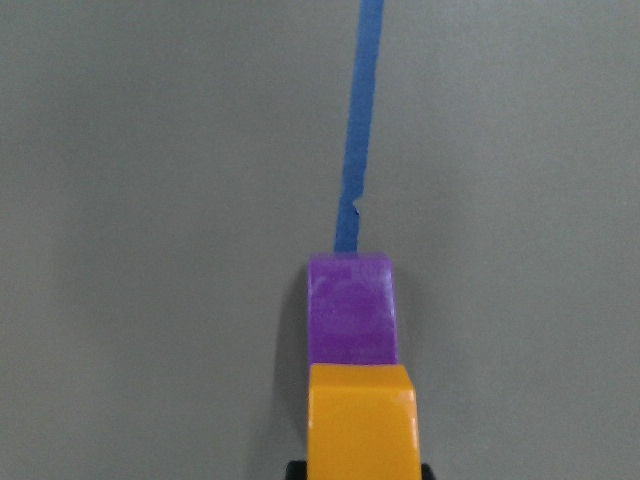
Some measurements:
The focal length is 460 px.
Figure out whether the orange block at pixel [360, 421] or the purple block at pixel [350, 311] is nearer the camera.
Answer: It looks like the orange block is nearer.
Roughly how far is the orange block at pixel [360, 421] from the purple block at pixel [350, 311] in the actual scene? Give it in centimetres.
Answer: ~4.6 cm
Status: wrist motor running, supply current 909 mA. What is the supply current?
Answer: The supply current is 909 mA.
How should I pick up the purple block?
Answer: Grip it gently by its opposite sides, taking care not to bump the block next to it.
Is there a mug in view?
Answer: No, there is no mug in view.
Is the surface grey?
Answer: Yes, it's grey.
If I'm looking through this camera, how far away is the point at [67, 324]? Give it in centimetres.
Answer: Depth: 19.8 cm.
